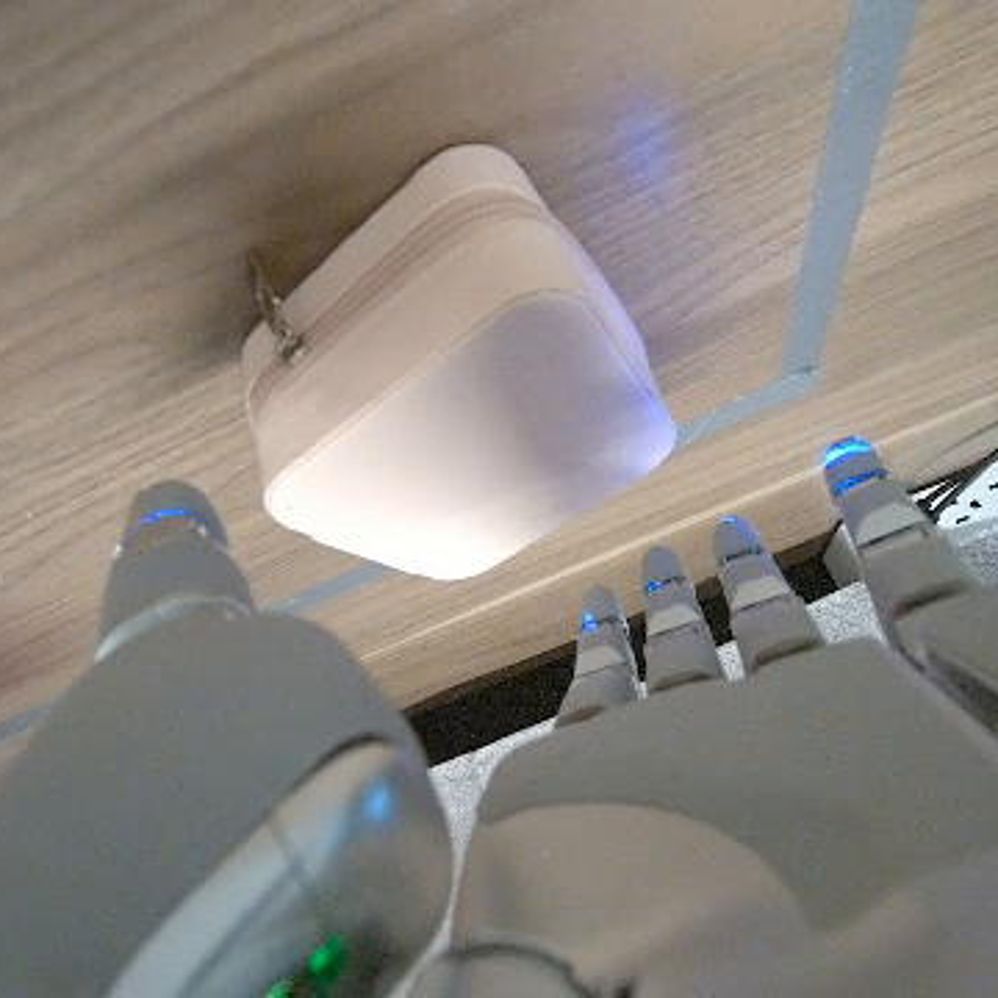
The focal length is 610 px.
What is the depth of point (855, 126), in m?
0.174
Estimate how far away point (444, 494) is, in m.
0.170
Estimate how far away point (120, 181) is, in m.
0.132
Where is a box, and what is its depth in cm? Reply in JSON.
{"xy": [456, 364], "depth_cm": 13.3}
